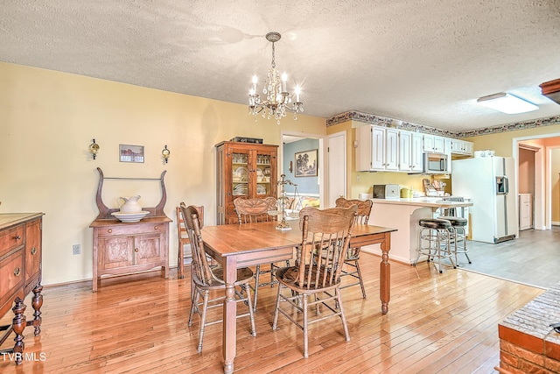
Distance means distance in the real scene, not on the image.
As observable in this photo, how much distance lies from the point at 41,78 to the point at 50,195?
52.4 inches

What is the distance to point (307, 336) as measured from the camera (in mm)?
1834

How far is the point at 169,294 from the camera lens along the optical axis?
2811 millimetres

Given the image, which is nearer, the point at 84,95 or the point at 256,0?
the point at 256,0

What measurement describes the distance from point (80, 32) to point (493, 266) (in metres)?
5.49

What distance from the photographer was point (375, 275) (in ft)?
11.1

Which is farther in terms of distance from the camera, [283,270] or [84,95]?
[84,95]

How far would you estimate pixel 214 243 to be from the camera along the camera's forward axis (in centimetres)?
190

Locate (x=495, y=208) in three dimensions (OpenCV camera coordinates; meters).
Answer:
(4.22, 0.43, 5.17)

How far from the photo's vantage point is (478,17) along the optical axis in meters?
2.09

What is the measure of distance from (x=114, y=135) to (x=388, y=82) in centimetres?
359

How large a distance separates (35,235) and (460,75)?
4610mm

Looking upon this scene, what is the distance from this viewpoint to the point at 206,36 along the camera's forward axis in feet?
7.68

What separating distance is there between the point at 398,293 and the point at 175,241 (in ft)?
9.57

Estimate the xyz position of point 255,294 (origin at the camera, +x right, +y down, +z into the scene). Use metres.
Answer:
(-0.22, 1.00, 2.46)

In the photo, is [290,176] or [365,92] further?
[290,176]

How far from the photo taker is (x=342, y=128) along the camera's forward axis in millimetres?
4918

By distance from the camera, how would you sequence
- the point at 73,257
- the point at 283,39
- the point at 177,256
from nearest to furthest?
the point at 283,39, the point at 73,257, the point at 177,256

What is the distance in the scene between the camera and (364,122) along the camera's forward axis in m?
4.91

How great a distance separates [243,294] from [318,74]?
2585 mm

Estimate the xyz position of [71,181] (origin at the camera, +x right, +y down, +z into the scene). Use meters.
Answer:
(-2.48, -0.06, 3.14)

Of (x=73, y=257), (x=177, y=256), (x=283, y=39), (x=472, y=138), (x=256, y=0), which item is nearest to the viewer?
(x=256, y=0)

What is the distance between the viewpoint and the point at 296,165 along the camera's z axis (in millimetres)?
7676
